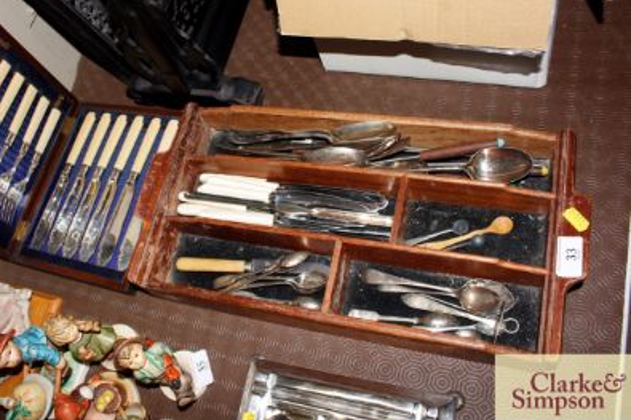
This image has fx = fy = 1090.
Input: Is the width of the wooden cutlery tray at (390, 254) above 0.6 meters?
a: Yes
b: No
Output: b: No
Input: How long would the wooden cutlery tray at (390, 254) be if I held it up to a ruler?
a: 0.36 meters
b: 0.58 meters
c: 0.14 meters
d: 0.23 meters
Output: b: 0.58 meters
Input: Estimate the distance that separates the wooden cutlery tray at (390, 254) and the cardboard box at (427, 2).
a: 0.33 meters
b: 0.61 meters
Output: a: 0.33 meters
